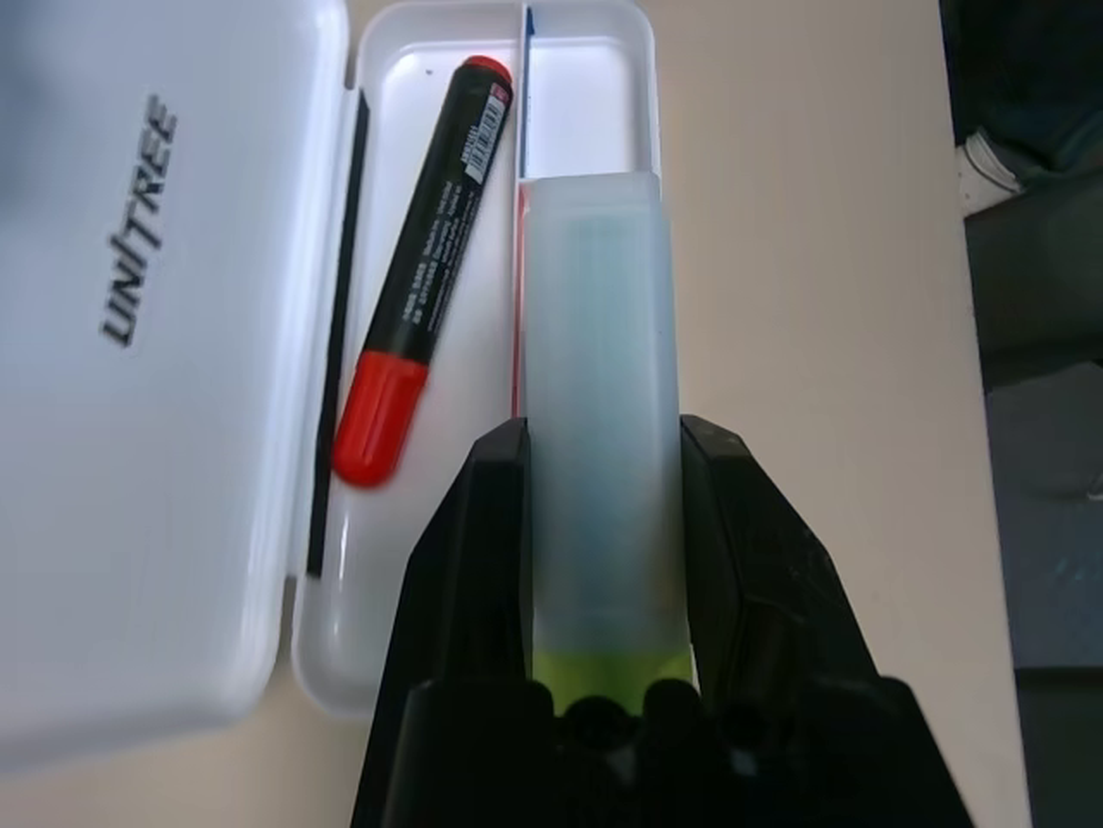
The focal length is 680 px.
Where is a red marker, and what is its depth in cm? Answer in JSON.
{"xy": [423, 295], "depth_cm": 17.4}
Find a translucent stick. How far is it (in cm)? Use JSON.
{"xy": [595, 433], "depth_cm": 11.5}
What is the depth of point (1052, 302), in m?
0.33
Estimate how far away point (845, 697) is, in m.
0.07
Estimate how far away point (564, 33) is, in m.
0.21
